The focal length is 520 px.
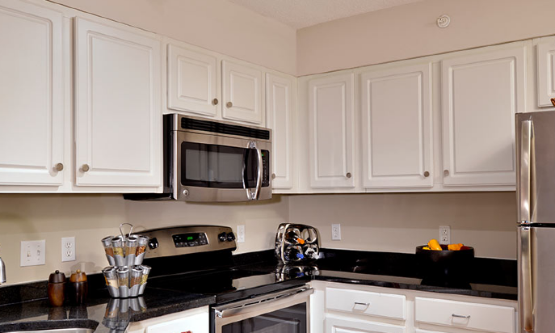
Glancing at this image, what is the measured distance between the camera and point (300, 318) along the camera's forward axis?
270cm

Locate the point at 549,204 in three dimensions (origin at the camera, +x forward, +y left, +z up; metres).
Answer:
(1.96, -1.06, -0.15)

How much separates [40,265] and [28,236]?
14 cm

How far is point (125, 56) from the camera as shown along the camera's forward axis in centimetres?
233

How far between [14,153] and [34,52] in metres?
0.39

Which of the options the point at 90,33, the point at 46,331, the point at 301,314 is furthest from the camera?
the point at 301,314

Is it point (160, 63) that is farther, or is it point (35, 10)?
point (160, 63)

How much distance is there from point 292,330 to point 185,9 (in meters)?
1.72

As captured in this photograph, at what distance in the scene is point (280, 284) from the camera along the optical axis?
257cm

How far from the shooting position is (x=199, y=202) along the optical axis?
2.68m

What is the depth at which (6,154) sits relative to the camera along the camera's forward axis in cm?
189

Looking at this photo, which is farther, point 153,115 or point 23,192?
point 153,115

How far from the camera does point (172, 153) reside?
248 centimetres

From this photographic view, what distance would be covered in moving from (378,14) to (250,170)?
3.94 feet

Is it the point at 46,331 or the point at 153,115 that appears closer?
the point at 46,331

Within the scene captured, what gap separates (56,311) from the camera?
1.98m

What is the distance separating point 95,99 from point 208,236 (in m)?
1.10

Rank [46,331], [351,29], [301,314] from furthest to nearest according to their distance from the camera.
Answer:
[351,29], [301,314], [46,331]

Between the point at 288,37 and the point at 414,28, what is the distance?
0.82 meters

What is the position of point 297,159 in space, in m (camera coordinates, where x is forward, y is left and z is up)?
(3.31, -0.13, 0.04)

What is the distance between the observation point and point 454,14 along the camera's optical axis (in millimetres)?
2803

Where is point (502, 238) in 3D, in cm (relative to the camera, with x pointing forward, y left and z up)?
(281, -125, -40)

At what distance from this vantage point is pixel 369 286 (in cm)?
262
